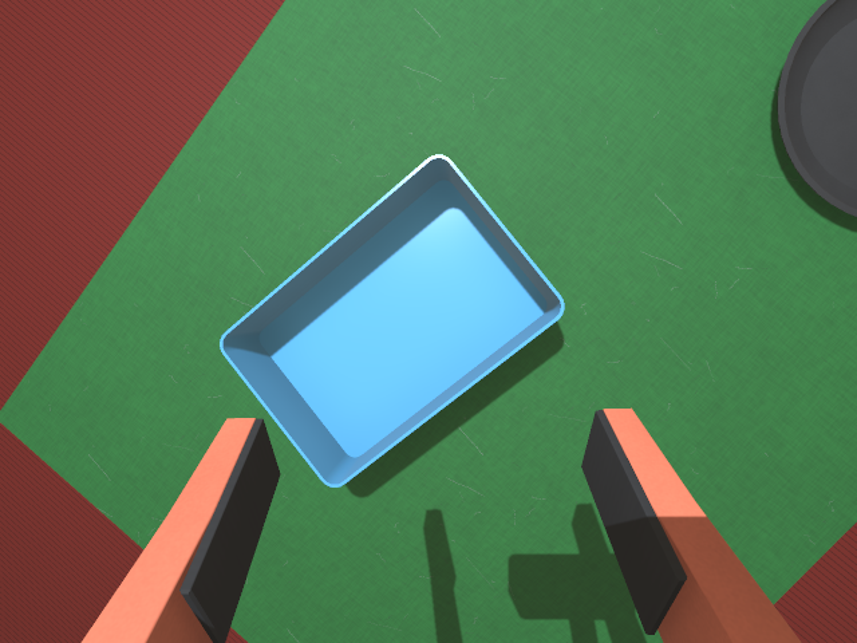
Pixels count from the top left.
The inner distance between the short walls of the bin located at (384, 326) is 7.8 in.
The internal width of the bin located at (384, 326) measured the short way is 5.1 in.
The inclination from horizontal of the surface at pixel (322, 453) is 90°.
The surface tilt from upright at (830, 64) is 90°.
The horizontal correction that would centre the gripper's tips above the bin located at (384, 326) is 2.1 in.
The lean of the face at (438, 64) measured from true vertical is 90°.
